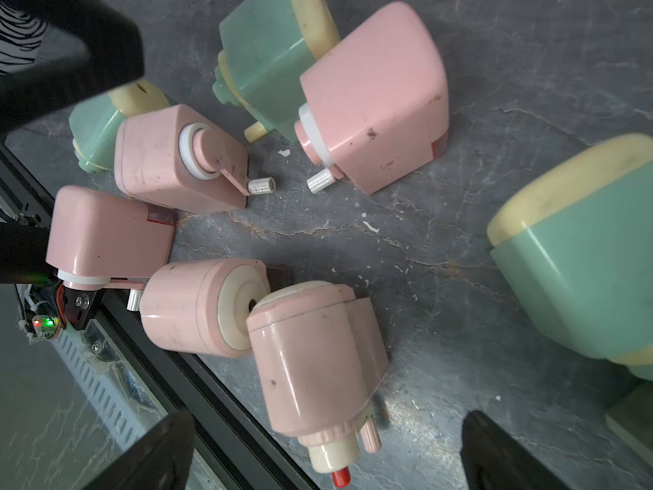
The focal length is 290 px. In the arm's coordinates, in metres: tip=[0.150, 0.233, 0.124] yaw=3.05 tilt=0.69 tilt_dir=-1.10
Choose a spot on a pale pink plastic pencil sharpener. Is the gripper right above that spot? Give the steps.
Pale pink plastic pencil sharpener: pixel (315, 334)
Where the gripper would land: (372, 380)
Offset right in the picture: about -0.020 m
Offset up in the picture: about 0.023 m
Picture right, in the arm's axes = (cos(yaw), sin(yaw)) = (cos(3.05), sin(3.05)) = (-0.996, 0.091)
Picture up, in the arm's axes = (-sin(yaw), cos(yaw)) = (-0.091, -0.996)
Move = offset right * picture right + offset up * picture up = -0.020 * (-0.996, 0.091) + 0.023 * (-0.091, -0.996) = (0.018, -0.025) m
Goal = tip + move = (0.150, 0.233) + (0.018, -0.025) = (0.168, 0.208) m
Distance to move = sqrt(0.018^2 + (-0.025)^2) = 0.031 m
Lined up (within 0.02 m)? 0.031 >= 0.02, so no
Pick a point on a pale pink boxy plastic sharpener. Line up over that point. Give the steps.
Pale pink boxy plastic sharpener: pixel (199, 300)
Where the gripper would land: (372, 380)
Offset right in the picture: about -0.086 m
Offset up in the picture: about 0.036 m
Picture right, in the arm's axes = (cos(yaw), sin(yaw)) = (cos(3.05), sin(3.05)) = (-0.996, 0.091)
Picture up, in the arm's axes = (-sin(yaw), cos(yaw)) = (-0.091, -0.996)
Move = offset right * picture right + offset up * picture up = -0.086 * (-0.996, 0.091) + 0.036 * (-0.091, -0.996) = (0.082, -0.044) m
Goal = tip + move = (0.150, 0.233) + (0.082, -0.044) = (0.232, 0.189) m
Distance to move = sqrt(0.082^2 + (-0.044)^2) = 0.093 m
Lined up to begin with (within 0.02 m)? 0.093 >= 0.02, so no
